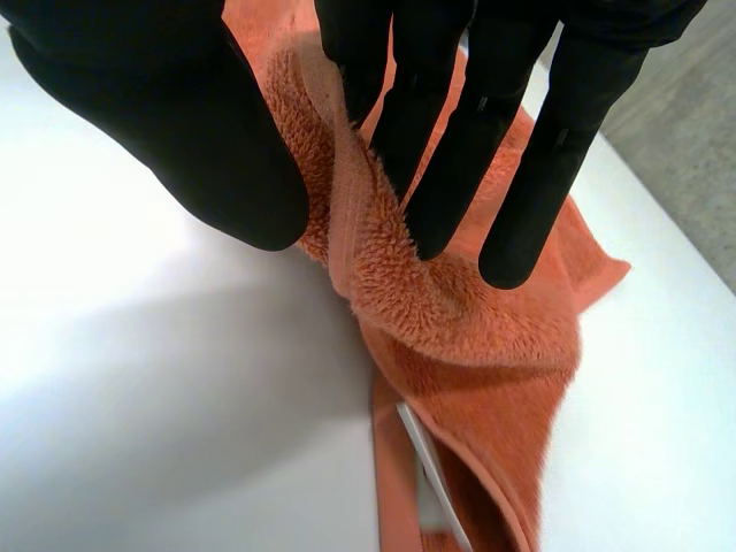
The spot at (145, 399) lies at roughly 0.15 m from the camera.
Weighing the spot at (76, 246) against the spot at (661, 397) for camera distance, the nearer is the spot at (76, 246).
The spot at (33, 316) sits 0.15 m from the camera.
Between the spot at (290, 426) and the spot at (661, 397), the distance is 0.28 m.
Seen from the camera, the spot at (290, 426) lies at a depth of 0.17 m.
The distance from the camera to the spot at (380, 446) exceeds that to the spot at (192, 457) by 0.03 m.
